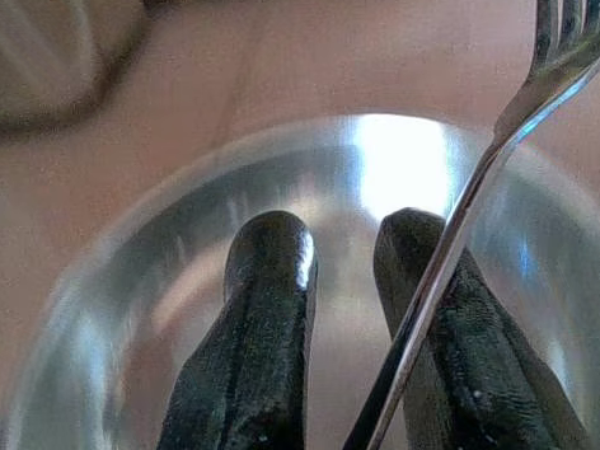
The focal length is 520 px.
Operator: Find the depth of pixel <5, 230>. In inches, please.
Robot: Its depth is about 9.9 inches.
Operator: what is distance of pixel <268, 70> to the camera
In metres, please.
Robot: About 0.276 metres from the camera.
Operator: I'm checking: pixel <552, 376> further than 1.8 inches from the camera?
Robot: Yes.
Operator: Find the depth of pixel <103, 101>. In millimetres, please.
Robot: About 280 millimetres from the camera.
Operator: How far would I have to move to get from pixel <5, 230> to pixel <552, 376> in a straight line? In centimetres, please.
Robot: Around 25.7 centimetres, point to point.
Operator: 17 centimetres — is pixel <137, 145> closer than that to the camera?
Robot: No.
